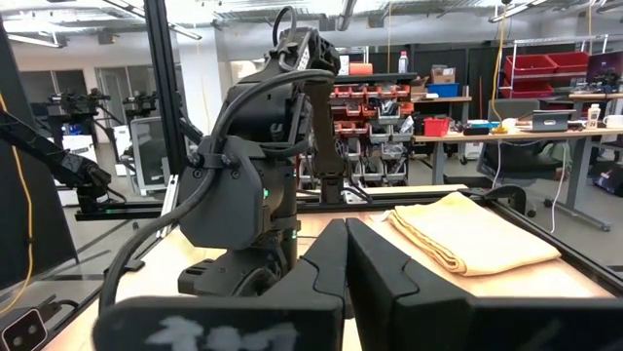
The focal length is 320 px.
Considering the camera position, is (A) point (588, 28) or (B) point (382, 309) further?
(A) point (588, 28)

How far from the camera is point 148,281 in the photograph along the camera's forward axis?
45.2 centimetres

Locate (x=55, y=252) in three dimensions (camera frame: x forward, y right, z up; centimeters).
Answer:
(172.2, -137.5, -41.4)

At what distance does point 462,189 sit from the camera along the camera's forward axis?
27.91 inches

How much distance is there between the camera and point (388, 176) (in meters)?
1.789

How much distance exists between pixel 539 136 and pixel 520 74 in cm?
137.9

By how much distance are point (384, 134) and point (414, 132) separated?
0.250m

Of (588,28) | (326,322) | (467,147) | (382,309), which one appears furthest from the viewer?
(588,28)

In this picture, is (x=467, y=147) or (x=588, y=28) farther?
(x=588, y=28)

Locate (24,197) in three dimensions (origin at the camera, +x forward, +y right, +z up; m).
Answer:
(1.606, -1.439, -0.110)

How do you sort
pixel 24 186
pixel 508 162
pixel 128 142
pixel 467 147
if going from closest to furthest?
1. pixel 24 186
2. pixel 508 162
3. pixel 128 142
4. pixel 467 147

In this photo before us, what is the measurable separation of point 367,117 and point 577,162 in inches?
58.96

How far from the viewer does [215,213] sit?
0.189m

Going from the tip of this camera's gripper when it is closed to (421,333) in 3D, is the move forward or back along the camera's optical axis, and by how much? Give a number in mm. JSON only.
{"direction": "back", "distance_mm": 61}

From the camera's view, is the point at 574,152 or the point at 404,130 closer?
the point at 404,130

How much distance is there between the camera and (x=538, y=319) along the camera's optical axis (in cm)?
3.6

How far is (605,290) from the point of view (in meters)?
0.393

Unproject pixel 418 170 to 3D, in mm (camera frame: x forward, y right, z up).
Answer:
(2701, 923, 48)

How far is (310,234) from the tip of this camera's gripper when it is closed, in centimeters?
47.2

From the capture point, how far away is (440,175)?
2.306 metres

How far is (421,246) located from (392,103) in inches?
50.42

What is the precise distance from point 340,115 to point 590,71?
7.727 feet

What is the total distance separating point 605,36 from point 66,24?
18.645ft

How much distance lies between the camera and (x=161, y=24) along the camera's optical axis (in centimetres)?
58.6

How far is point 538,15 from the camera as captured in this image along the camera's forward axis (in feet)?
11.394

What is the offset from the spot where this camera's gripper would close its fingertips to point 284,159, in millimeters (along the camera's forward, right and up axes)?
(121, -28, 30)

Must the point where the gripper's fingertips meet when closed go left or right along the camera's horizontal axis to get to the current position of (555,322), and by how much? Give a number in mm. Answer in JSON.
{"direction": "right", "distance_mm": 17}
